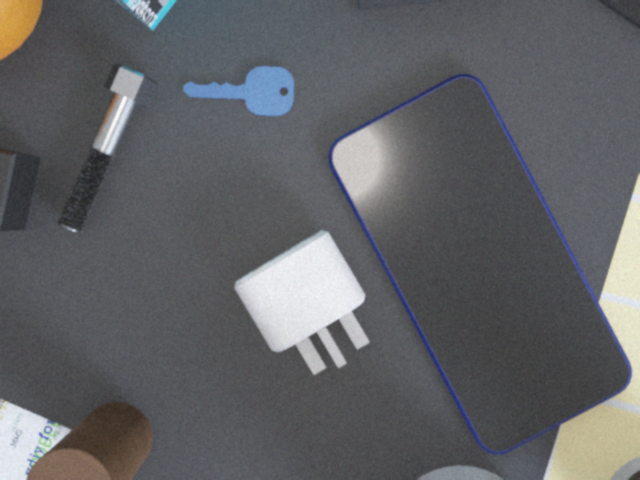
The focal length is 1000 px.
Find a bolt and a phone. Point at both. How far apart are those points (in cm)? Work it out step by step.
Bolt: at (107, 140), depth ≈ 42.7 cm
Phone: at (480, 264), depth ≈ 43.5 cm
Difference in the image plane ≈ 16.9 cm
Depth difference = 43.5 - 42.7 = 0.8 cm
Distance = √(difference in the image plane² + depth difference²) = √(16.9² + 0.8²) = 16.9 cm
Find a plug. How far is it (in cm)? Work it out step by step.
Position in the image: (304, 299)
Opposite edges: (279, 256), (343, 365)
Span in the image = √((343 - 279)² + (365 - 256)²) = 126 px
Real span ≈ 5.3 cm
Distance from the camera = focal length × real span / span in the image = 1000 × 5.3 / 126 = 42.1 cm
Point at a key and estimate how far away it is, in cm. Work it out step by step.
Position in the image: (253, 91)
Opposite edges: (184, 91), (293, 91)
Span in the image = 293 - 184 = 109 px
Real span ≈ 4.8 cm
Distance from the camera = focal length × real span / span in the image = 1000 × 4.8 / 109 = 44.0 cm
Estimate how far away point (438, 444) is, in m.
0.446
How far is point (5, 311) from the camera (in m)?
0.445
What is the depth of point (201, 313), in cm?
44.4
